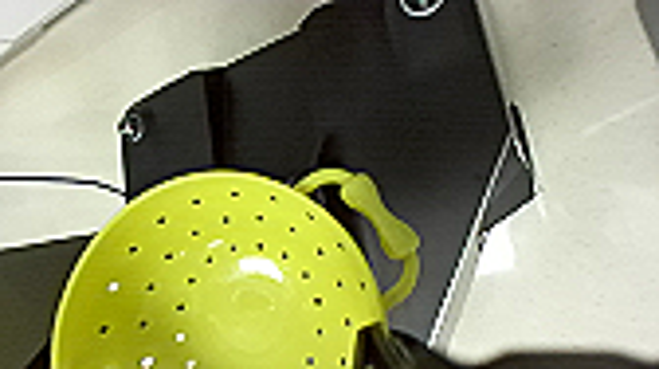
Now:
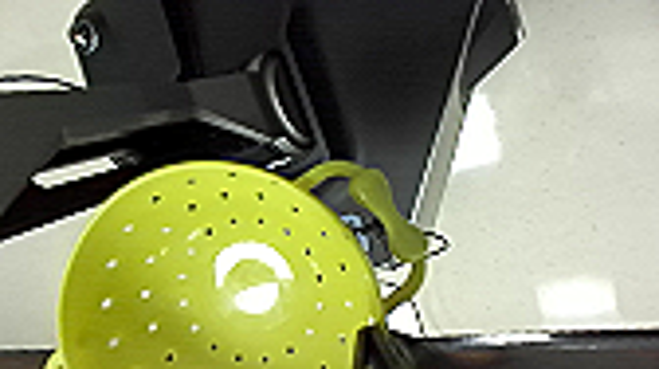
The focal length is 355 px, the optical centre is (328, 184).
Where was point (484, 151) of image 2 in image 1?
[497, 283]
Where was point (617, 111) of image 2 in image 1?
[636, 266]
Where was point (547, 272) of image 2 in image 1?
out of view
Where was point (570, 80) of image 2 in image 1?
[586, 227]
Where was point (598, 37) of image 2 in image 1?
[613, 191]
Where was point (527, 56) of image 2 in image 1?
[543, 198]
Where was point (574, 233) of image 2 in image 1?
out of view
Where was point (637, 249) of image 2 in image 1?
out of view
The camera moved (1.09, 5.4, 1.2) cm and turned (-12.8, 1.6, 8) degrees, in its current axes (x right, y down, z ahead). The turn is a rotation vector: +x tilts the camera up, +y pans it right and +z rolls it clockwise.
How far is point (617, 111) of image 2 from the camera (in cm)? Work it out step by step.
Match in image 1: (636, 266)
Lens distortion: small
With the camera's turn undone = (636, 266) rotated by (12.8, -1.6, -8) degrees = (618, 144)
Disparity in y = 144 − 111 = 33 px
Pixels from centre = 144 − 184 = -40 px
Depth = (focal length × move down − pixels from centre × move ahead) / disparity = (355 × 5.4 − (-40) × 1.2) / 33 = (1917 − (-48)) / 33 = 1965 / 33 = 59.5 cm
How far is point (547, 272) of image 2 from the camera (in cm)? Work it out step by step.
Match in image 1: out of view, so can't triangulate
Depth by eye ≈ 70.3 cm
